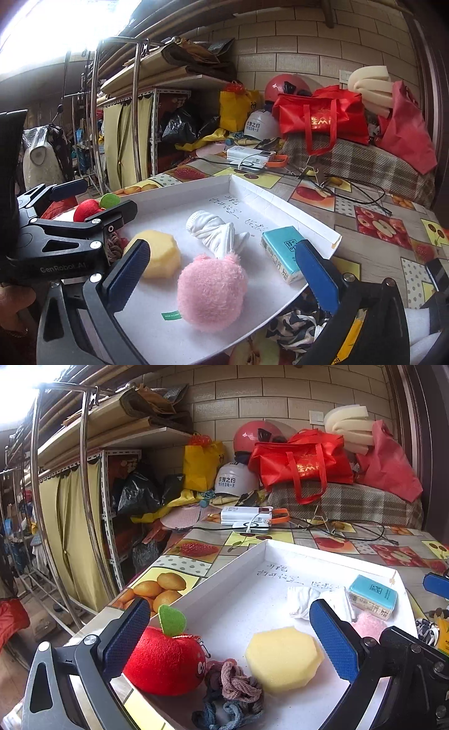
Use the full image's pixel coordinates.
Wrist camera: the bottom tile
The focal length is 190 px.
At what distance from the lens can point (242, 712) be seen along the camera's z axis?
0.330 ft

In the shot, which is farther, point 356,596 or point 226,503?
point 226,503

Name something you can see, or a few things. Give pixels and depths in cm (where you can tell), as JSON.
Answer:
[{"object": "red plush apple", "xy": [165, 661], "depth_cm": 10.5}, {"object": "white tray", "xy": [233, 565], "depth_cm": 26.7}, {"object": "yellow sponge", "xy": [284, 659], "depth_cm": 13.1}, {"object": "teal tissue pack", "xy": [373, 596], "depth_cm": 18.6}, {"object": "white sock", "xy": [307, 601]}]

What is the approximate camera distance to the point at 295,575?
0.298 metres

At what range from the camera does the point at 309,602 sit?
0.191 m

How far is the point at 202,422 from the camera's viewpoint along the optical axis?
3.121 ft

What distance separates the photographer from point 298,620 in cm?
20.6

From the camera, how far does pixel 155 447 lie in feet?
3.250

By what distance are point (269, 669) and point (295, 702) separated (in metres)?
0.043

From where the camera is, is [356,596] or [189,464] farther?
[189,464]

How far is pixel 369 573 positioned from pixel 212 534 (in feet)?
1.201

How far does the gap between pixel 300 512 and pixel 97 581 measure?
1.151 metres

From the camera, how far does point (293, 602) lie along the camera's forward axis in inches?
7.64

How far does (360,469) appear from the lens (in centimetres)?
66.2

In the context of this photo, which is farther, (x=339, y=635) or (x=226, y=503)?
(x=226, y=503)

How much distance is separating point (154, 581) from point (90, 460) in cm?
88.7

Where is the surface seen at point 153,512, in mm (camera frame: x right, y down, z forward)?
(-337, -169, 870)

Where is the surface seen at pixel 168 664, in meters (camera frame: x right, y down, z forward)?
(-0.036, 0.075, 0.104)
